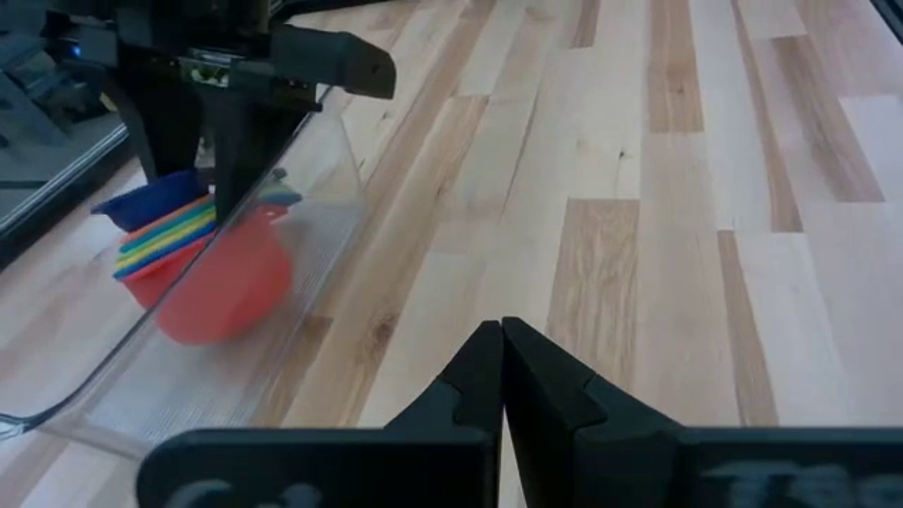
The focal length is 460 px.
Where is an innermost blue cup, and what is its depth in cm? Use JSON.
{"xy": [158, 198], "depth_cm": 22.8}
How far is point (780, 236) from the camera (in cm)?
25.3
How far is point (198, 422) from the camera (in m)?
0.254
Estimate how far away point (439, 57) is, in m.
0.502
